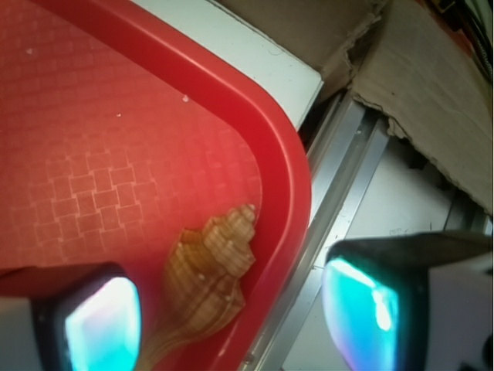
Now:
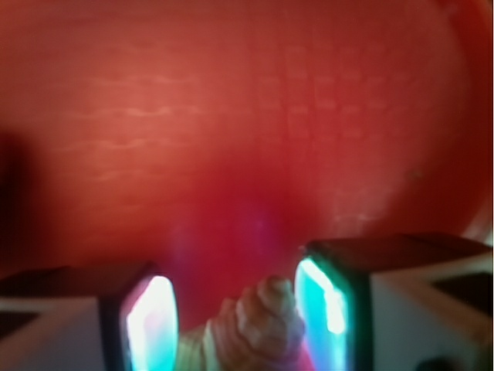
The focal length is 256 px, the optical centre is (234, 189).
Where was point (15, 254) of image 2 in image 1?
out of view
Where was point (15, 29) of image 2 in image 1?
out of view
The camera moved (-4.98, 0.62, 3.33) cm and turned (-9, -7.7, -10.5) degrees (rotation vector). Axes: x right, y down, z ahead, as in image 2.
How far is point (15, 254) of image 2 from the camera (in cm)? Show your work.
Same point in image 1: out of view, so can't triangulate
Estimated depth ≈ 7.2 cm
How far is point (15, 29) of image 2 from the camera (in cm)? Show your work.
Same point in image 1: out of view, so can't triangulate
Estimated depth ≈ 6.5 cm
